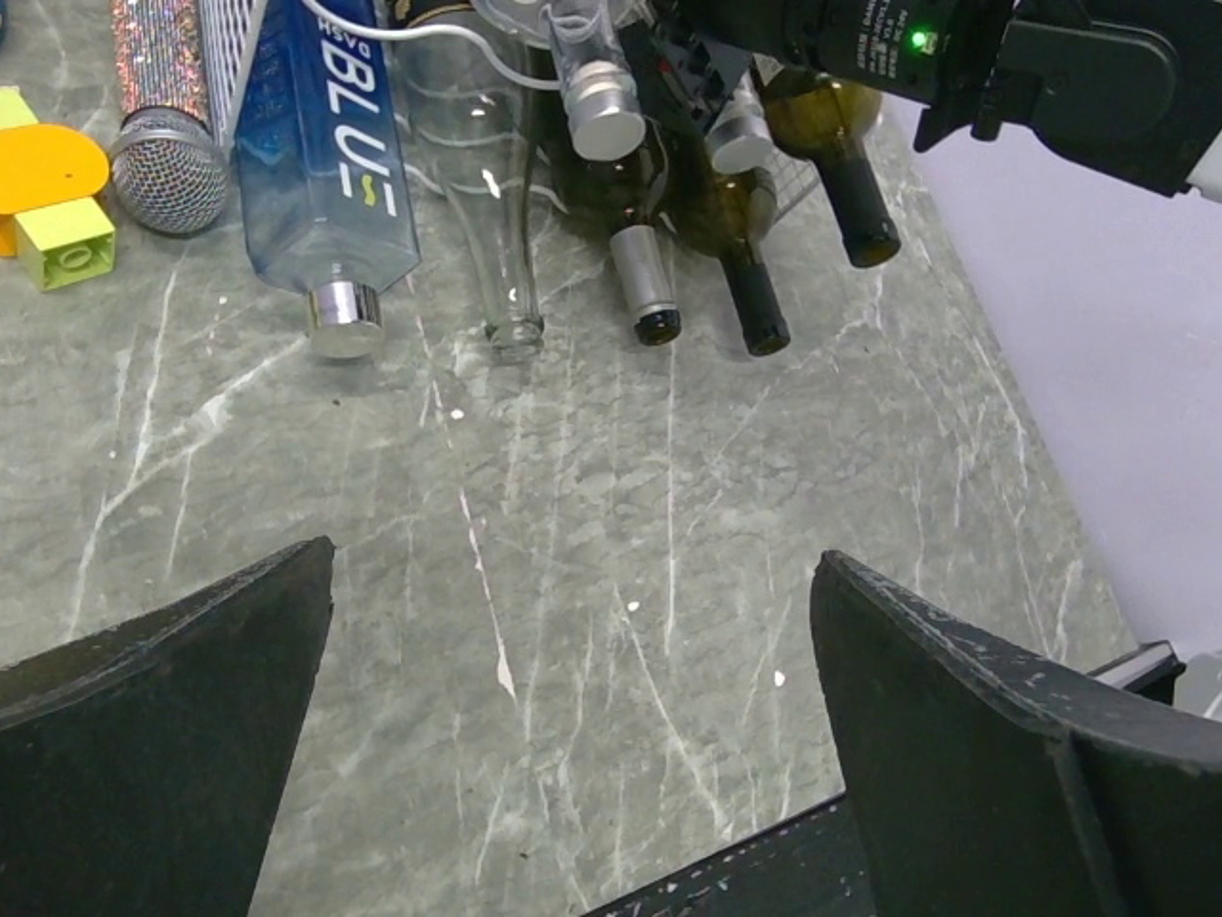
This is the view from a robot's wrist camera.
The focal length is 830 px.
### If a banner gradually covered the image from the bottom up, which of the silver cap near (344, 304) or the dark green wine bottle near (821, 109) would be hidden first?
The silver cap

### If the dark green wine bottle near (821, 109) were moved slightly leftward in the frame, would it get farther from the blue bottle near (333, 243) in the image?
No

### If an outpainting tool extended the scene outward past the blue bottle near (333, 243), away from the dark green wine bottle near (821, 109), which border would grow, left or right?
Left

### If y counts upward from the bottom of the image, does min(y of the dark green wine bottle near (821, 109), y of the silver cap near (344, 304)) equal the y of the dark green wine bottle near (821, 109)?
No

